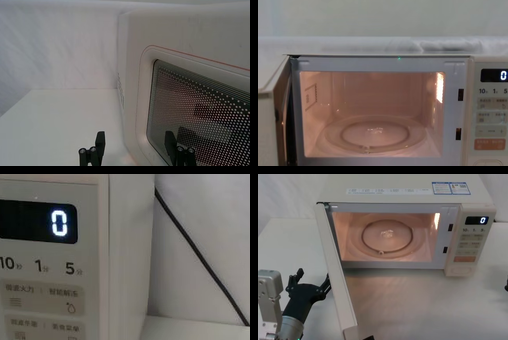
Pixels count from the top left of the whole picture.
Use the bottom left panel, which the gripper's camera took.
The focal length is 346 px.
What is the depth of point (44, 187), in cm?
19.7
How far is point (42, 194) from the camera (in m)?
0.198
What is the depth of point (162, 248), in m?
0.517
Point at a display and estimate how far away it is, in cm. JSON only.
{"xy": [35, 222], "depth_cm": 20.7}
